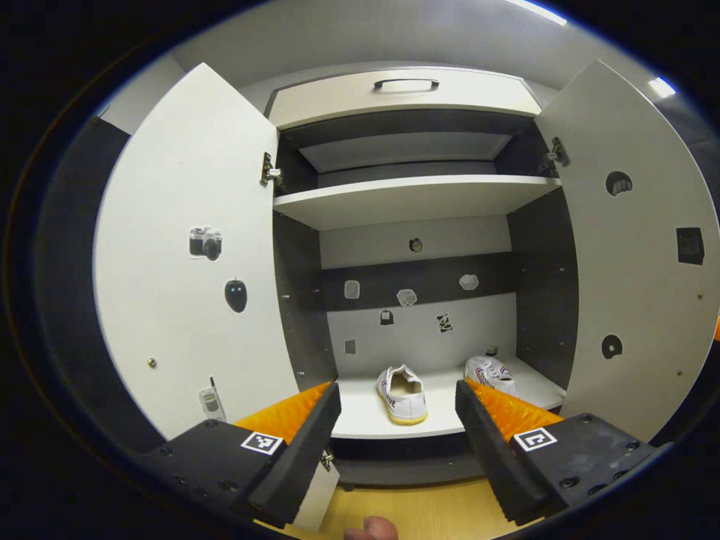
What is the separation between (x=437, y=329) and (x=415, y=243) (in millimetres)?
245

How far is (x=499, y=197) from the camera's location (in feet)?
1.227

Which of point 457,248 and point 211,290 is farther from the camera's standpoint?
point 457,248

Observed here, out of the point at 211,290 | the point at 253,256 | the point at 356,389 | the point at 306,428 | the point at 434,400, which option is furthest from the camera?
the point at 356,389

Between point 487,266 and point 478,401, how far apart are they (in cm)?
50.5

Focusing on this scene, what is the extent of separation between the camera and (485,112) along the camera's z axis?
0.959 feet

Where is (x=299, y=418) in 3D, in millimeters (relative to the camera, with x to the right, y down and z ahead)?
(-34, 83, 97)

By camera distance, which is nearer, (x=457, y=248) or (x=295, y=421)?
(x=295, y=421)

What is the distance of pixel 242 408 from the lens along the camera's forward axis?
19.9 centimetres

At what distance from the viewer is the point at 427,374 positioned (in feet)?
1.715

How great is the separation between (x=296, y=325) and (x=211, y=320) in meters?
0.227

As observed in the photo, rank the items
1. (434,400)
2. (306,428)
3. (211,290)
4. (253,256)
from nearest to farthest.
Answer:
(306,428), (211,290), (253,256), (434,400)

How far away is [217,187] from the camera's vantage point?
0.211 m

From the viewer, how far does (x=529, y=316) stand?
1.431 feet

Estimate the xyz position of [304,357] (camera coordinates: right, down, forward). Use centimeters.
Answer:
(-11.1, 18.6, 42.1)

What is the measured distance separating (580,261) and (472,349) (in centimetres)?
38.4

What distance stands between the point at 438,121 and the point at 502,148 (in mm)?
223

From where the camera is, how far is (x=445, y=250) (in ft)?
1.779

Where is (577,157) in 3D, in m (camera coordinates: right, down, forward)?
(0.309, -0.194, 0.203)

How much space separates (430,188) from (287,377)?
0.390 metres

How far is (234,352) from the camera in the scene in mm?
219

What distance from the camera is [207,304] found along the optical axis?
194mm

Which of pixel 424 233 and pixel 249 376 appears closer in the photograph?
pixel 249 376
